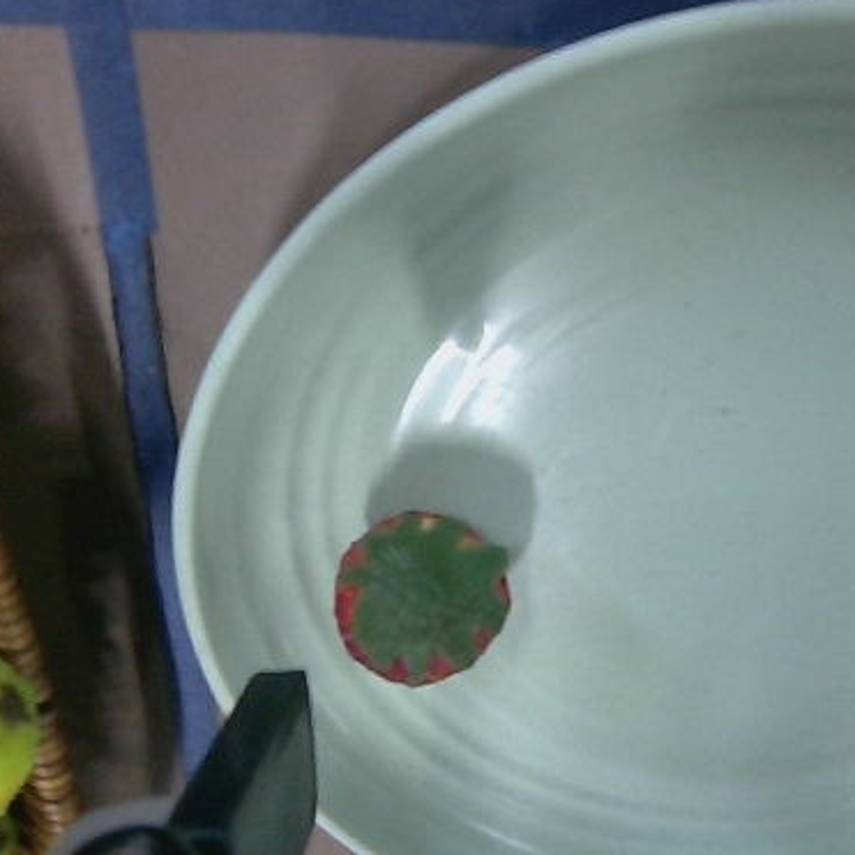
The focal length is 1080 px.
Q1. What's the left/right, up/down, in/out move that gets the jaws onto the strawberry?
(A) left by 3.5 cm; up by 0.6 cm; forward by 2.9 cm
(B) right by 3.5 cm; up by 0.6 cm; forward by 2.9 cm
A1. (A)

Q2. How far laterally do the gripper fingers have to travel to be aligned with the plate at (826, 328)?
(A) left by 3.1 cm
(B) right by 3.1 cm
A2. (B)

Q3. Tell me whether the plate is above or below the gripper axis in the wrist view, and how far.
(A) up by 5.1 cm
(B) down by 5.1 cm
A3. (A)

